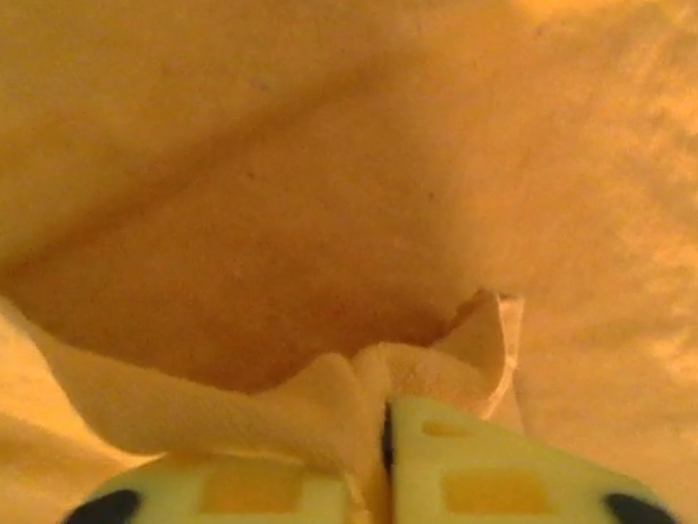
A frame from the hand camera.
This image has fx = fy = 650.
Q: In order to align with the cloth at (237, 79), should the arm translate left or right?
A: left
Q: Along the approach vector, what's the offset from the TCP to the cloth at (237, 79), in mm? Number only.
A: 102
